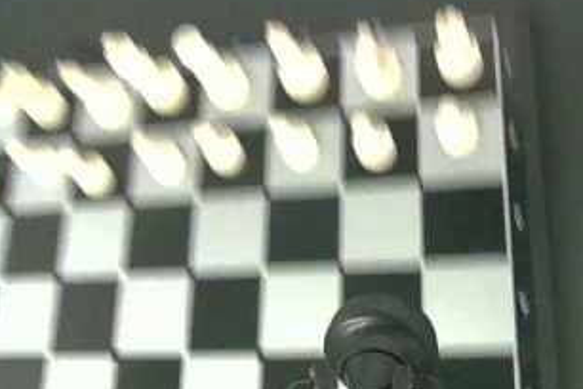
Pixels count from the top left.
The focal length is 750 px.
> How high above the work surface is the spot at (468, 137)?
2.1 cm
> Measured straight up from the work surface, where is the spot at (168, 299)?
1.7 cm
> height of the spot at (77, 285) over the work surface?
1.6 cm
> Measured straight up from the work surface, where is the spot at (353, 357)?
18.9 cm
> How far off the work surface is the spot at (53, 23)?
0.0 cm
